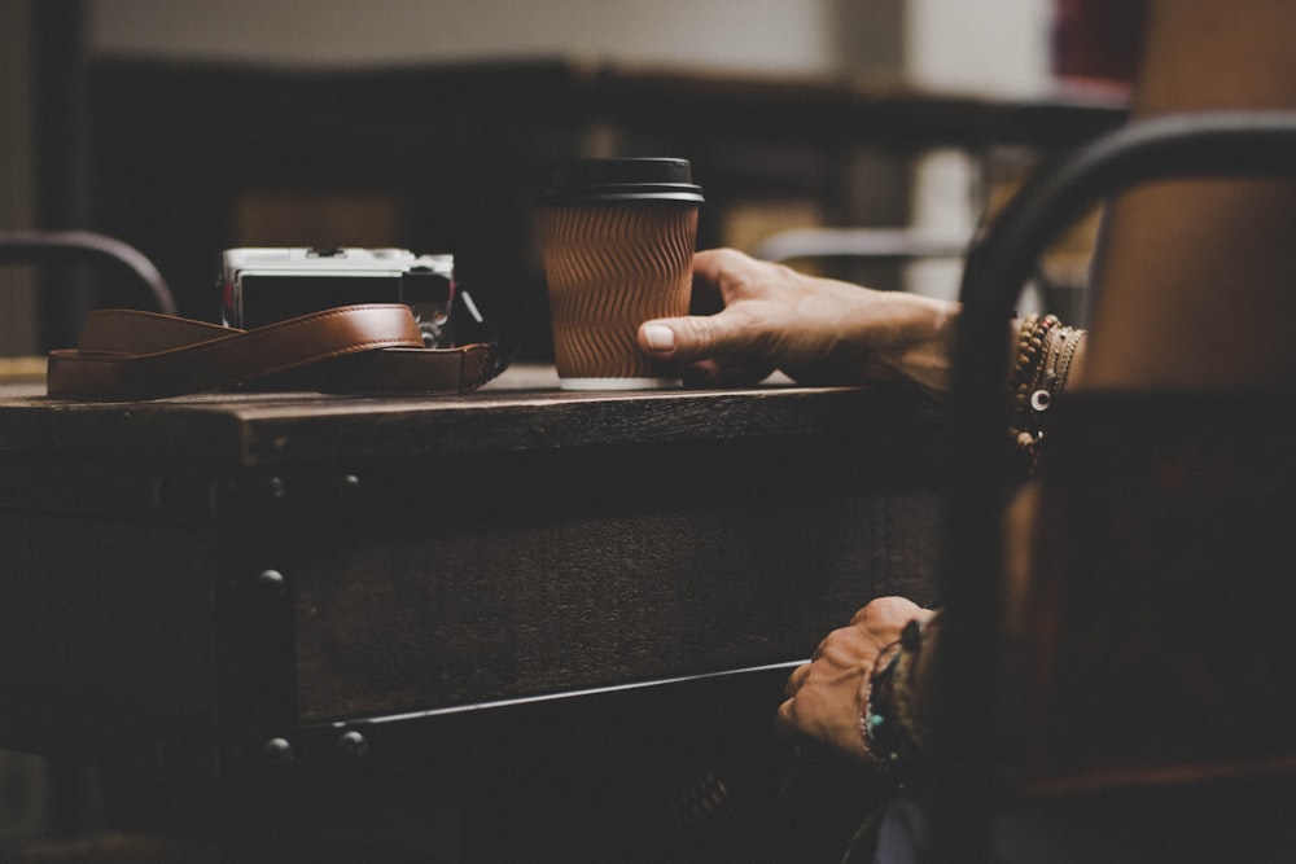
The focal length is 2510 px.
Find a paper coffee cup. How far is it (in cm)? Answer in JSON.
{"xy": [617, 264], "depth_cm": 126.4}
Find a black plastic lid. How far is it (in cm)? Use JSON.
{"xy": [622, 181], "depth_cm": 125.3}
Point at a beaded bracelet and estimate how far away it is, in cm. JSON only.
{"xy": [896, 705], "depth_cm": 112.6}
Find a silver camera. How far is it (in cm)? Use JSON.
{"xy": [340, 285], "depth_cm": 125.2}
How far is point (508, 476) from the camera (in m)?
1.151
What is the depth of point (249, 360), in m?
1.160
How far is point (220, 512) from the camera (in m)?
1.066
